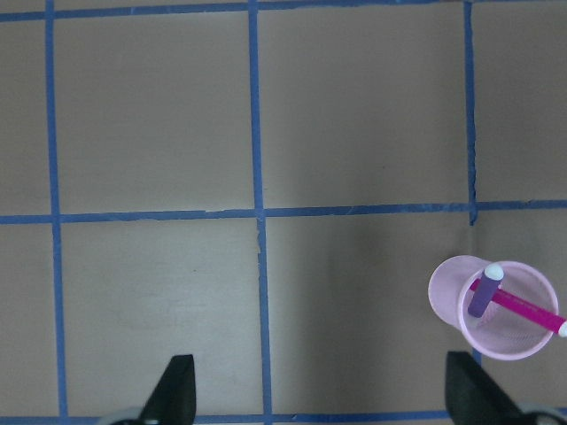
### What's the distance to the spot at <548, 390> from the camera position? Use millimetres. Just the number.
465

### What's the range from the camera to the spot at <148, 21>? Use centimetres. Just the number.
47.9

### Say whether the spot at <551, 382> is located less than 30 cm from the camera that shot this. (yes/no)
No.

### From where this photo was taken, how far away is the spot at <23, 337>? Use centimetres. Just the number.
48.4

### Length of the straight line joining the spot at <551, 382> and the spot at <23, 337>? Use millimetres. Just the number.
615

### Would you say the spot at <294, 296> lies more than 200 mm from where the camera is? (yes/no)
Yes.

